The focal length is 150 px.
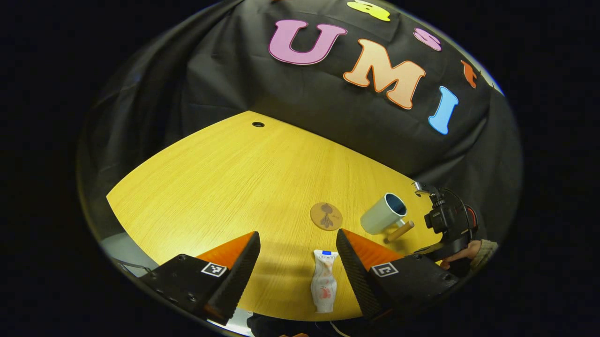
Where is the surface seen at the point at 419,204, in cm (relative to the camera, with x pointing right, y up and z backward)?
(54.8, -16.3, -52.1)

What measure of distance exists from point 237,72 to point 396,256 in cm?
80.9

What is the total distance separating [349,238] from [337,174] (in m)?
0.377

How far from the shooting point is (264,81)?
541mm

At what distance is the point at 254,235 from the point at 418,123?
2.688 ft

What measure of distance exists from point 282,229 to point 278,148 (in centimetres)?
32.0

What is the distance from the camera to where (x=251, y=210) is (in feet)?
0.913

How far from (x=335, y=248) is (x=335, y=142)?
1.887ft

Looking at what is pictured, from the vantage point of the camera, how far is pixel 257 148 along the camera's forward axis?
1.496 feet

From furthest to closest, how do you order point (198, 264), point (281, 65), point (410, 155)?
point (410, 155) → point (281, 65) → point (198, 264)

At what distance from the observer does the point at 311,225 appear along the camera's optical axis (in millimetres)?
295

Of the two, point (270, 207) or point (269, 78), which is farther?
point (269, 78)

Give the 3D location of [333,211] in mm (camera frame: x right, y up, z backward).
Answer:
(78, -103, -343)

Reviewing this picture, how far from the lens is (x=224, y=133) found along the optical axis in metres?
0.461

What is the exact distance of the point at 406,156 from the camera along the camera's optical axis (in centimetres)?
65.4

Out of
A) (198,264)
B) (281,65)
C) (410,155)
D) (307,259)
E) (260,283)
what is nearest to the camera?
(198,264)

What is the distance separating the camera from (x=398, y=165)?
2.306 ft

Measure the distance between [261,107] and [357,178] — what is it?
56.3 cm

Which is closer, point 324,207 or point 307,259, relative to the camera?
point 307,259

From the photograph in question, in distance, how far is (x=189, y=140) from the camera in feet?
1.202

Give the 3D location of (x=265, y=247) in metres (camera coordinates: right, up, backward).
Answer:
(-0.062, -0.146, -0.226)

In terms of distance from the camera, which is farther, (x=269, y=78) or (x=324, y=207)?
(x=269, y=78)

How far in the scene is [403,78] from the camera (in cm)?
41.4
